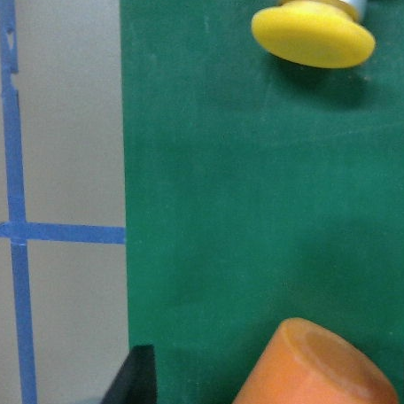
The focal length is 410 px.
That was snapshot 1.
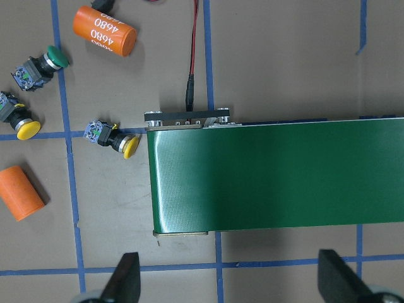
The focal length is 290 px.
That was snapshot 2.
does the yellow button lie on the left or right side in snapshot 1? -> Right.
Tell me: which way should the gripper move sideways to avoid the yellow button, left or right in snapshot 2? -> Right.
